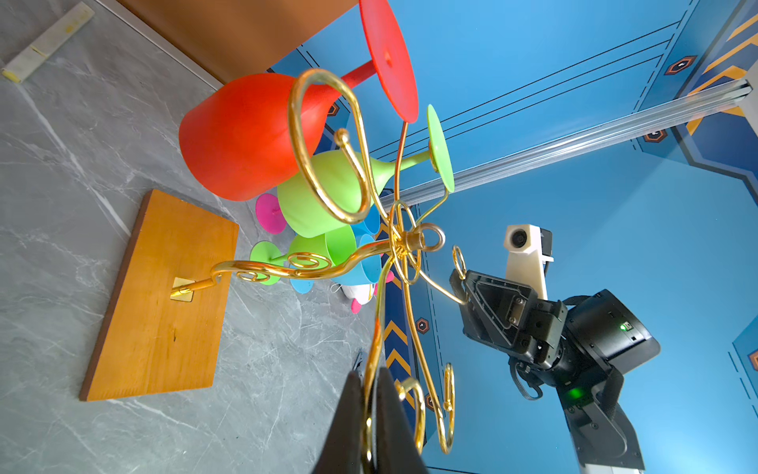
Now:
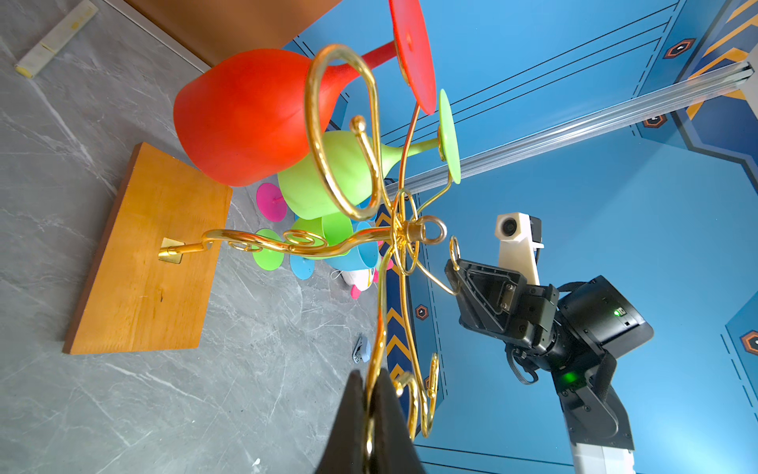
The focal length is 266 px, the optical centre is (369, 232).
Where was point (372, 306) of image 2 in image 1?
[371, 320]
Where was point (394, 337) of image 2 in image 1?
[394, 351]
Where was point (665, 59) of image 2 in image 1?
[666, 76]
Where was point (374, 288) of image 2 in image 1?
[374, 300]
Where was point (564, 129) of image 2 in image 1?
[565, 142]
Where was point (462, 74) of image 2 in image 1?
[466, 86]
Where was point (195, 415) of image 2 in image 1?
[186, 445]
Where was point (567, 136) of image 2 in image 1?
[568, 149]
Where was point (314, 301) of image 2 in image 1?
[313, 316]
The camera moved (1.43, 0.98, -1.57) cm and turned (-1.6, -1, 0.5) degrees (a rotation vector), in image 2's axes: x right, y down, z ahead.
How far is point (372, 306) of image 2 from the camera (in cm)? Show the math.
Same point in image 1: (371, 320)
Lens distortion: small
Corrected for the turn = (371, 320) rotated by (1.6, 1, -0.5) degrees = (376, 312)
Parallax in y = 312 − 306 = 6 px, too small to triangulate
Depth ≈ 79.2 cm
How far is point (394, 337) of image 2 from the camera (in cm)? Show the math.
Same point in image 1: (394, 351)
Lens distortion: small, but non-square pixels can throw off triangulation
Depth ≈ 88.4 cm
